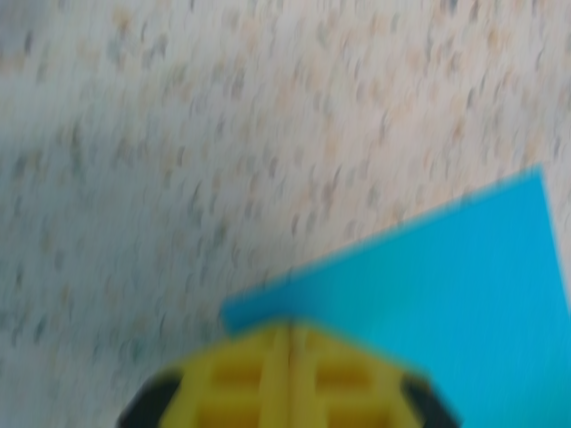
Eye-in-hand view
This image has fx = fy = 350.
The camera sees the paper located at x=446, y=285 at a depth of 4.0 in.
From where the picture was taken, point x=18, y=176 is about 3.0 in away.
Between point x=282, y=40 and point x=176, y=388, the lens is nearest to point x=176, y=388.
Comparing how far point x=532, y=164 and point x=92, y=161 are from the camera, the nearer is point x=92, y=161.
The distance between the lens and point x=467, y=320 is 4.1 in.
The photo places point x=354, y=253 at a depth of 3.7 in.
